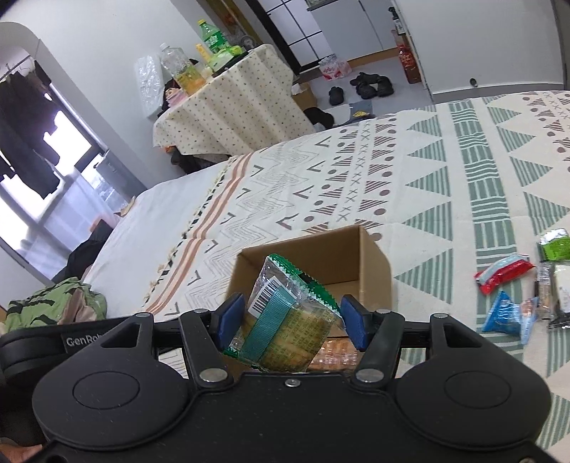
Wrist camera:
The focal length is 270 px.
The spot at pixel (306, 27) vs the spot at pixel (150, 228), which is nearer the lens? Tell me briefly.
Closer: the spot at pixel (150, 228)
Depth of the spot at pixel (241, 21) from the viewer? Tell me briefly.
2.41 meters.
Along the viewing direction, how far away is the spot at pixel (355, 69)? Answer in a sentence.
It's 2.16 meters away.
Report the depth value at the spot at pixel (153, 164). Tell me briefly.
Looks like 1.54 meters.
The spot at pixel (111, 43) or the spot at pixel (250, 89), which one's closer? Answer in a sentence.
The spot at pixel (250, 89) is closer.
